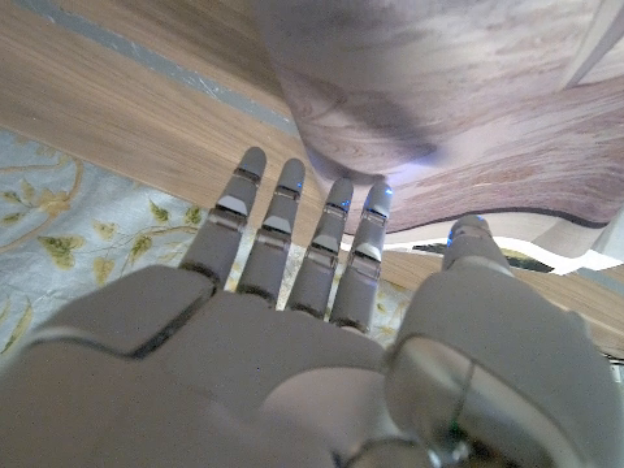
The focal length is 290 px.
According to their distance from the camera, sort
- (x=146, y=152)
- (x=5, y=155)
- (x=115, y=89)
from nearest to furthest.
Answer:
(x=115, y=89), (x=146, y=152), (x=5, y=155)

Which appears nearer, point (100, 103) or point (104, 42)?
point (104, 42)

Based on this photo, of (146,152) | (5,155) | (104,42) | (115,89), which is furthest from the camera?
(5,155)

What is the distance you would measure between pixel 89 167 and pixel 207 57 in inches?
14.19

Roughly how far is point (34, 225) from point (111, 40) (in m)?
0.329

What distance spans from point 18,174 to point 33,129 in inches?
3.26

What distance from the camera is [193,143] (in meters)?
0.332

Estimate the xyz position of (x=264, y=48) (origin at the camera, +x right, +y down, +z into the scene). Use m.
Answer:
(-0.032, -0.119, 0.207)

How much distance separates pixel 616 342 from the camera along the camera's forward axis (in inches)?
20.00

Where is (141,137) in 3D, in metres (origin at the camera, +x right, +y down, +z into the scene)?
(-0.197, -0.103, 0.350)

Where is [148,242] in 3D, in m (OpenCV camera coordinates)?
(-0.251, 0.013, 0.463)

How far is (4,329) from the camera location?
1.286 feet

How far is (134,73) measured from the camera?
0.867ft

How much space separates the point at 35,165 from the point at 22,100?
0.136 metres

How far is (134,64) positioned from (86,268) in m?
0.305

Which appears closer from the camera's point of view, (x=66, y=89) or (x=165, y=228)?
(x=66, y=89)

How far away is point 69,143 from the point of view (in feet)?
1.368

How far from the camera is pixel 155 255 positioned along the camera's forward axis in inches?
18.03

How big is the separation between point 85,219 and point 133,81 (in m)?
0.269

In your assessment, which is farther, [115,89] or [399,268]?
[399,268]

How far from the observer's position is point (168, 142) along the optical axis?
13.53 inches

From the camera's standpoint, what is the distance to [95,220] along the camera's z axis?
451 mm

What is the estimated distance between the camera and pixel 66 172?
0.463 meters
